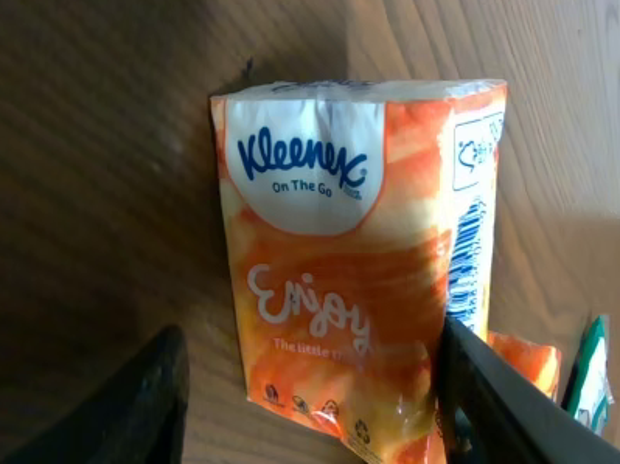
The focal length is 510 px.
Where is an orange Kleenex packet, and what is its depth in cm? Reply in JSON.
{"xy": [356, 160], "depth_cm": 8.0}
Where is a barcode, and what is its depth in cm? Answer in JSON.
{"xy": [466, 259], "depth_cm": 8.8}
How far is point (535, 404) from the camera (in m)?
0.064
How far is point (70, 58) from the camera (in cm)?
8.4
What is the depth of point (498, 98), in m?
0.085
